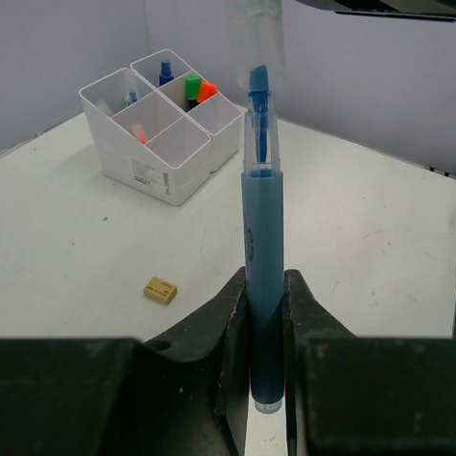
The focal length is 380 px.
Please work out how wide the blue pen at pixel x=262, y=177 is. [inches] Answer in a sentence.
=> To grasp the blue pen at pixel x=262, y=177, the gripper must open about 0.4 in.
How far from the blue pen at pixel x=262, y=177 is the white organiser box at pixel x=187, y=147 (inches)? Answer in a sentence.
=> The vector from the white organiser box at pixel x=187, y=147 to the blue pen at pixel x=262, y=177 has a length of 20.5 in.
